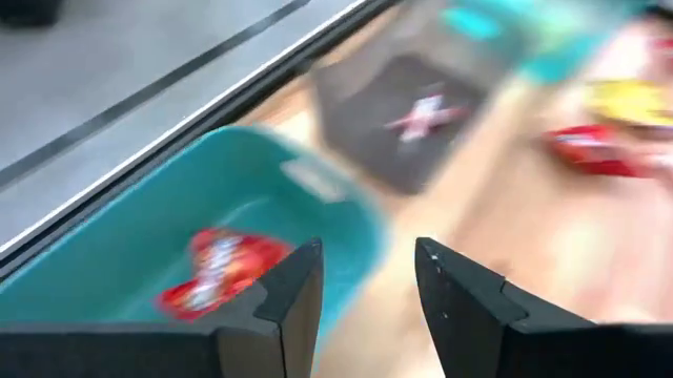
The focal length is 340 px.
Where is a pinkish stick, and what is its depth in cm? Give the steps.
Pixel: (427, 110)
Edge pixels: (417, 101), (432, 127)
Span in the image = √((432 - 417)² + (127 - 101)²) = 30 px
True span ≈ 3.2 cm
Depth = focal length · true span / span in the image = 340 · 3.2 / 30 = 36.3 cm
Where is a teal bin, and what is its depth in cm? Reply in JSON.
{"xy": [314, 200], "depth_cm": 25.4}
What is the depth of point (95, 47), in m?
1.680
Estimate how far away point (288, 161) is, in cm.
24.3
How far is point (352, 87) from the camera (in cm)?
37.2
